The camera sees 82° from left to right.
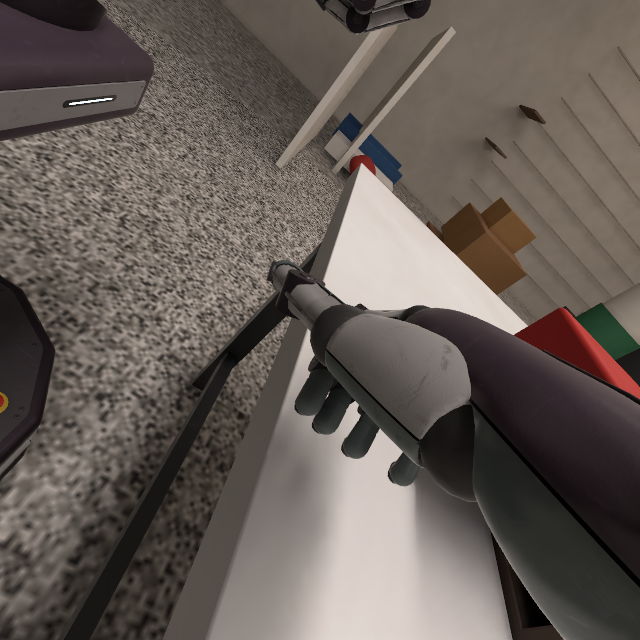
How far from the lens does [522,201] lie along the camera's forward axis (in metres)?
5.85

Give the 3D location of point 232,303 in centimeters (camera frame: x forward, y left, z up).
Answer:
(159.0, 38.0, 7.2)

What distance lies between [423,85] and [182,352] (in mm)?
5576

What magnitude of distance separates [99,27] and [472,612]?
0.63 meters

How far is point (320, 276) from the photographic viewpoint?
1.348ft

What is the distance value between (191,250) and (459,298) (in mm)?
1265

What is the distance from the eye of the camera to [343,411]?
19.8cm

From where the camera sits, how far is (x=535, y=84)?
4.99 meters

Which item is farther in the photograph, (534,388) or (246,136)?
(246,136)

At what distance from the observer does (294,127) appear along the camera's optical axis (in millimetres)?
3800

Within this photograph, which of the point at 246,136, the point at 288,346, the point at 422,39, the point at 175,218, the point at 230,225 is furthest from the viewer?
the point at 422,39

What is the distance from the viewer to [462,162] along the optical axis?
5.68 m

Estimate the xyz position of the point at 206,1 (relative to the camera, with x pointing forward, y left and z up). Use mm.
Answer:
(4501, 1396, 3918)

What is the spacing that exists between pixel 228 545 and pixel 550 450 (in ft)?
0.57

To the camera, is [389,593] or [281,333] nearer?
[389,593]

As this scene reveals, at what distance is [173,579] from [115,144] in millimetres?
1765

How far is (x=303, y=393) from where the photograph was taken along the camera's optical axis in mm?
183

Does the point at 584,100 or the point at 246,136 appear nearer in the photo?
the point at 246,136

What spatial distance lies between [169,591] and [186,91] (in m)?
2.88

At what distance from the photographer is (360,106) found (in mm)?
5473

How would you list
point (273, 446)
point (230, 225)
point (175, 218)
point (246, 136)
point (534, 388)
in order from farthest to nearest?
1. point (246, 136)
2. point (230, 225)
3. point (175, 218)
4. point (273, 446)
5. point (534, 388)

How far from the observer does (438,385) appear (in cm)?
8.3

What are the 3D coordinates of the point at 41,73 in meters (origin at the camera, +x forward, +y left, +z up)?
(0.298, 0.227, 0.201)
